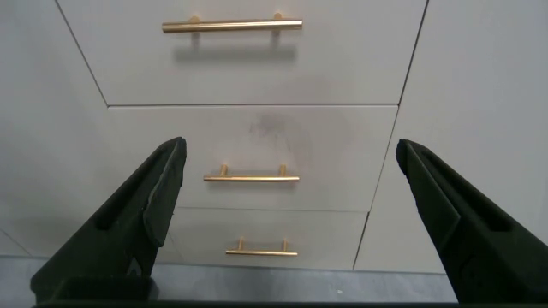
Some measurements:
- Give the depth of the point at (x=218, y=27) relative to the camera. No need to be exact. Don't use digits.
- thirty centimetres
- Estimate how far from the lens the point at (x=523, y=171) is. No need to be exact. Don't use digits.
- forty-six centimetres
- How far back from the lens is the point at (x=273, y=161)? No need to be exact. Don't use digits.
- forty-seven centimetres
- How long would a straight line from the drawers near (x=257, y=137) to the point at (x=427, y=73) be? No need to be exact. Don't use digits.
- twenty-five centimetres
- Can you tell me which is farther away, the point at (x=249, y=143) or the point at (x=427, y=73)?
- the point at (x=249, y=143)
- How far away from the viewer does the drawers near (x=257, y=137) sit? No need to be exact. Don't use digits.
- forty-three centimetres
- Between the point at (x=218, y=27) and the point at (x=523, y=171), what's the distance? No need to be exact. Don't use digits.
- fifty-four centimetres
- What's the distance to the point at (x=479, y=145) from the camera position? No need to be exact. Don't use digits.
- forty-three centimetres
